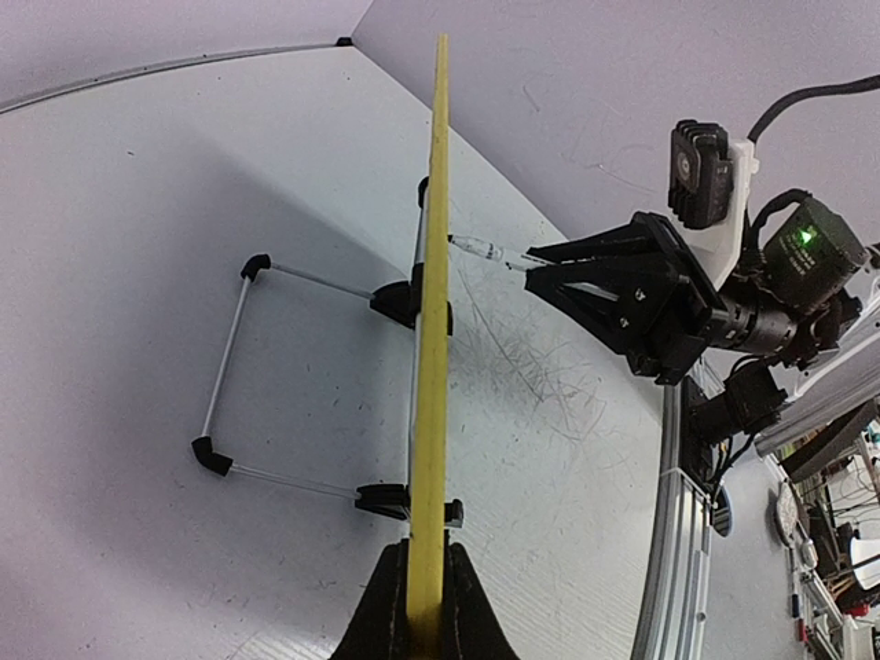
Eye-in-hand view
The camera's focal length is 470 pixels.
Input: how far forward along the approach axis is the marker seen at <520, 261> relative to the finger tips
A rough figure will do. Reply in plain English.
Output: For the fingertips to be even with the marker seen at <520, 261>, the arm must advance 182 millimetres.
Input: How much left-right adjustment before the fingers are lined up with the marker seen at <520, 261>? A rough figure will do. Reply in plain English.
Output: For the fingers to line up with the marker seen at <520, 261>, the hand should shift 50 millimetres right.
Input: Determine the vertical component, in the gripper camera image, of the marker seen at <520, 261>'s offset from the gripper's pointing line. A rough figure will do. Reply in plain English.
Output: In the wrist camera image, the vertical offset of the marker seen at <520, 261> from the gripper's pointing line is 7 millimetres up.
